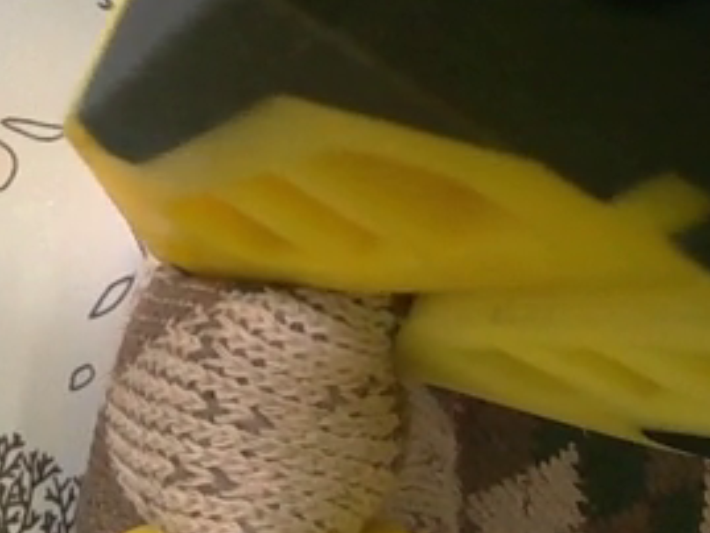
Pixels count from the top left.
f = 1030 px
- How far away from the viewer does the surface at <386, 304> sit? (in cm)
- Approximately 8.3 cm.
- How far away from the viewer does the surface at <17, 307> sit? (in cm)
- Approximately 10.5 cm.
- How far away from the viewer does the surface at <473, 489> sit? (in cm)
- Approximately 12.8 cm.
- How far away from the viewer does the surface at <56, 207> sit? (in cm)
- Approximately 10.8 cm.
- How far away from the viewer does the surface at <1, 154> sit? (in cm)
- Approximately 10.4 cm.
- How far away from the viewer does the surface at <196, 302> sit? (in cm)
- Approximately 8.6 cm.
